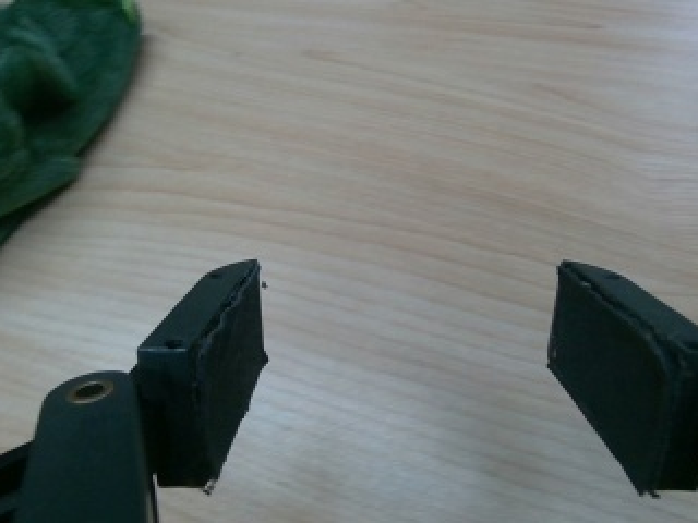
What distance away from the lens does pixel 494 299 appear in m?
0.153

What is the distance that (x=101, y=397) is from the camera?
64 mm

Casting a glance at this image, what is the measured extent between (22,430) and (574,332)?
6.07 inches

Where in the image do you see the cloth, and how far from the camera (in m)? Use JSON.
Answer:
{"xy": [1, 131], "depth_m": 0.172}

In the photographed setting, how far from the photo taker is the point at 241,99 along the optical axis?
22.5 cm

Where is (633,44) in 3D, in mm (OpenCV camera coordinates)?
(139, -106, 225)

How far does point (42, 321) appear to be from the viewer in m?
0.165

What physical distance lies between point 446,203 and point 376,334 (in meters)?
0.060

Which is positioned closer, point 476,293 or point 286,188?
point 476,293

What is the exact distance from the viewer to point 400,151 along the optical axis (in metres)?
0.196

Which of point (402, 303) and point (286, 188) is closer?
point (402, 303)

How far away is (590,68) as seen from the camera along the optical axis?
0.711 ft

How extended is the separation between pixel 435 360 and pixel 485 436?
2.6 cm

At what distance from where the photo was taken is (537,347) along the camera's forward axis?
0.469 ft

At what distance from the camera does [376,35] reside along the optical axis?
0.247 m

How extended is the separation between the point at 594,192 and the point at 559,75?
0.073 m

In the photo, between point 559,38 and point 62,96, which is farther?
point 559,38

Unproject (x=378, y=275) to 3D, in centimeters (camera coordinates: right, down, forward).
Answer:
(1.0, 0.5, 16.3)
